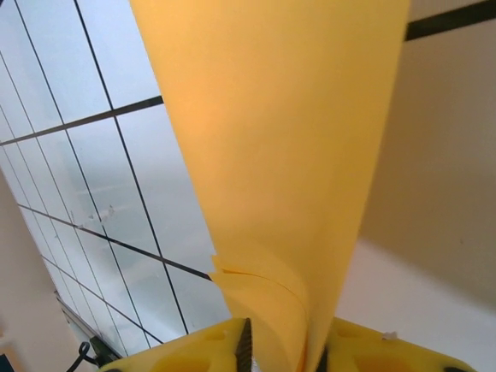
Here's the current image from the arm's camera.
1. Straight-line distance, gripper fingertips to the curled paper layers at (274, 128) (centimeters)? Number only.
6.3
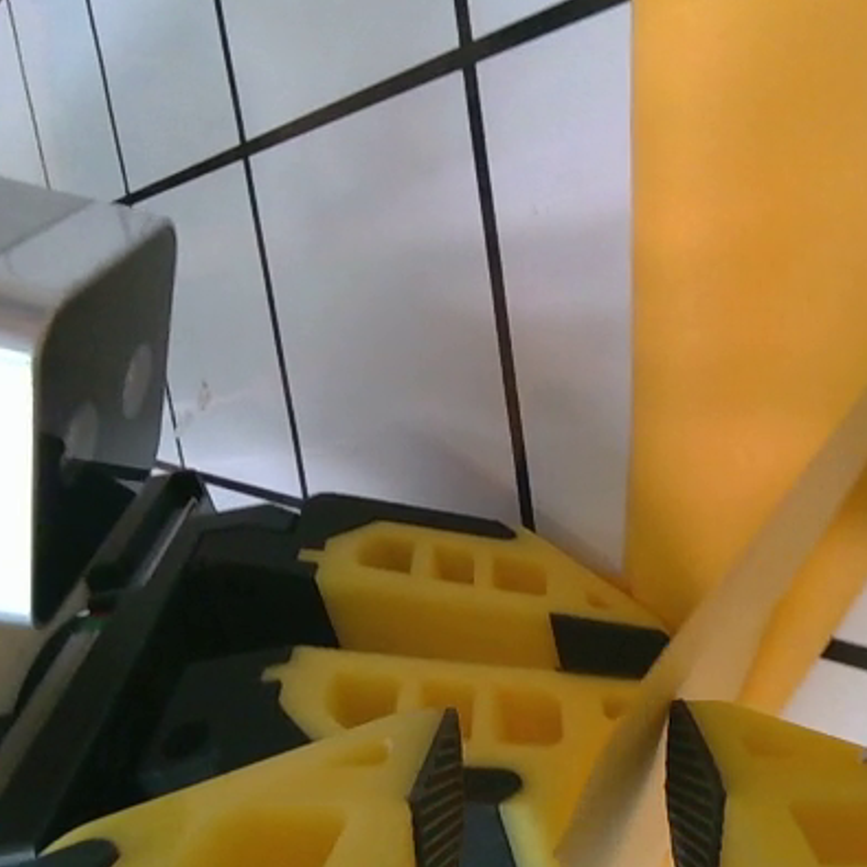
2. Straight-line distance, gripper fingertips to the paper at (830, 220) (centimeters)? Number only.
7.4
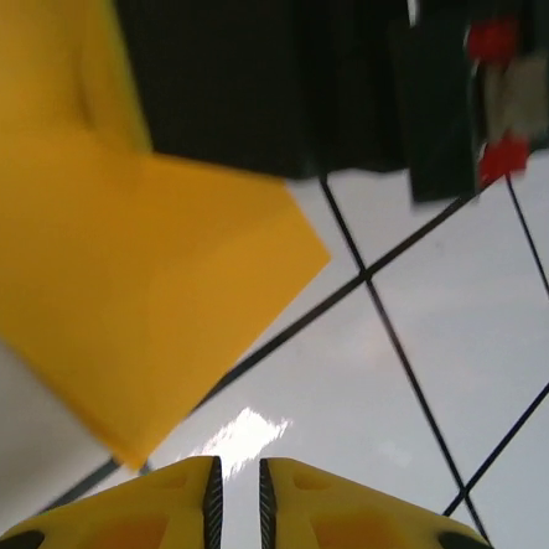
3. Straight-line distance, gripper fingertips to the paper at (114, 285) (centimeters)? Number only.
6.4
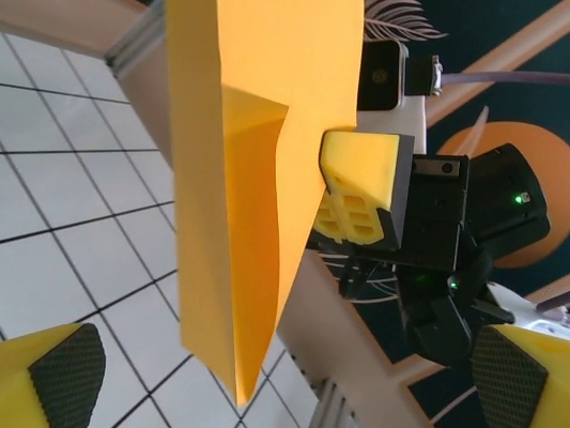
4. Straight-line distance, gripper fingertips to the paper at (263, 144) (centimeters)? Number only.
6.0
